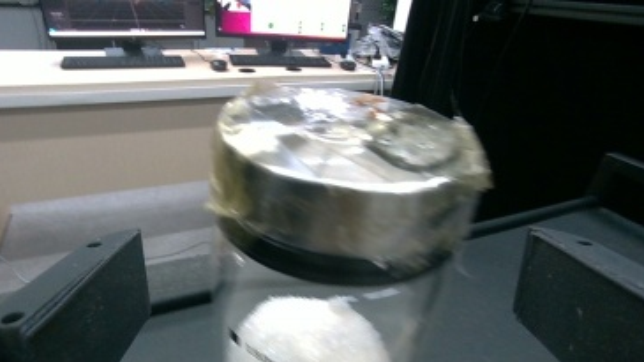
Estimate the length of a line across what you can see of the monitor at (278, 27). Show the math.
True span ≈ 61.8 cm
Edge pixels: (216, 27), (346, 27)
Apparent span = 346 - 216 = 130 px
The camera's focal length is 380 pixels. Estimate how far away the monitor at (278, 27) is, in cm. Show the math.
Depth = focal length × true span / apparent span = 380 × 61.8 / 130 = 180.6 cm
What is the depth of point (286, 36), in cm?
180.9
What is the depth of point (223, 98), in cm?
147.5
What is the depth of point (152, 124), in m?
1.422
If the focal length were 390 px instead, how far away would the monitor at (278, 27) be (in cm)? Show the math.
Depth = focal length × true span / apparent span = 390 × 61.8 / 130 = 185.4 cm
